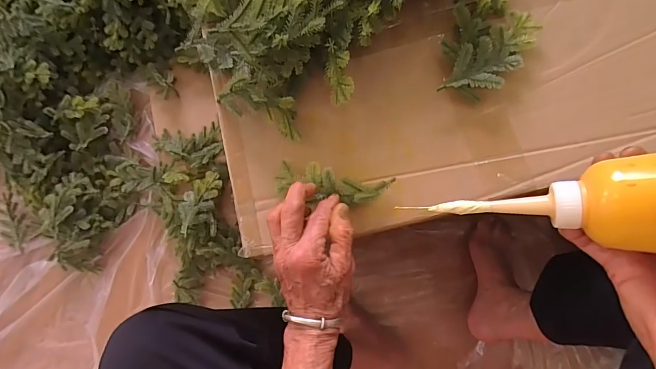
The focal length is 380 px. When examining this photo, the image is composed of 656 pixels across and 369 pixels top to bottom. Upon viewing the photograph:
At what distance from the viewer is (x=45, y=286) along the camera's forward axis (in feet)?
2.483

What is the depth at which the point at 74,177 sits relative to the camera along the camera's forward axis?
728mm

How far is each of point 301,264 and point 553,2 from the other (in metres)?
0.389

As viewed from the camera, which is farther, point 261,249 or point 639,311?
point 261,249

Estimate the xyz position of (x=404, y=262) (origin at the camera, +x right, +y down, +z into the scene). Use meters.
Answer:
(0.137, 0.141, 0.690)

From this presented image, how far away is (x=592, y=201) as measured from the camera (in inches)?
8.97

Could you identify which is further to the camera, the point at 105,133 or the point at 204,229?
the point at 105,133

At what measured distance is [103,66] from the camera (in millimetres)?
770

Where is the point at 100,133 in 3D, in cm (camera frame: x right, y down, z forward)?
(-44.3, -10.0, 74.8)

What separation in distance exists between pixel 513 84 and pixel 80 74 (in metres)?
0.780

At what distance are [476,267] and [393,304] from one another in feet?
0.518

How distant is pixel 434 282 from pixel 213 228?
0.403 m

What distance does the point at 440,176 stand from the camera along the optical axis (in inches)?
16.04

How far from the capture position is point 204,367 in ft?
1.159

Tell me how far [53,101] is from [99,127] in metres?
0.104

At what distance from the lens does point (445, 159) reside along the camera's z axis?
1.341 ft

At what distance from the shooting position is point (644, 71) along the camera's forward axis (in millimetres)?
405

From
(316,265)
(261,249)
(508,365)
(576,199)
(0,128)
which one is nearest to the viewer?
(576,199)

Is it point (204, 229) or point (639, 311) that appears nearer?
point (639, 311)

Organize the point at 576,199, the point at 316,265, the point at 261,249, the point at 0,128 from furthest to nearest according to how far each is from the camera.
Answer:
1. the point at 0,128
2. the point at 261,249
3. the point at 316,265
4. the point at 576,199

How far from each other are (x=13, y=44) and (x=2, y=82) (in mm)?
77

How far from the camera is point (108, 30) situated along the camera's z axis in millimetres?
733

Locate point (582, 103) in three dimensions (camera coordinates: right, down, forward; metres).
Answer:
(0.270, -0.087, 0.408)
